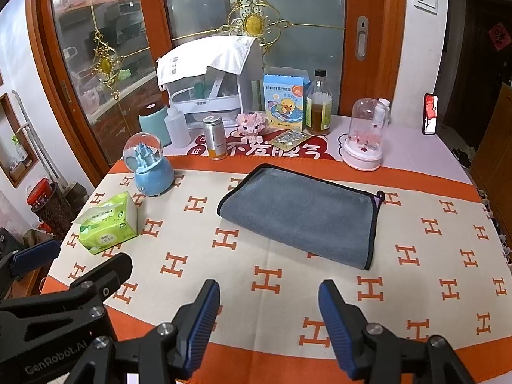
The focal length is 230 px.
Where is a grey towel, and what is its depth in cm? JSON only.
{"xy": [327, 219], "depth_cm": 42.8}
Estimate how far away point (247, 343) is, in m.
0.306
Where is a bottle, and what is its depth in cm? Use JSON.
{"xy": [318, 106], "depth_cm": 56.4}
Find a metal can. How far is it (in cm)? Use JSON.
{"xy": [212, 123], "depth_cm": 51.1}
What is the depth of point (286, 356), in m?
0.291
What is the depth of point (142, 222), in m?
0.465
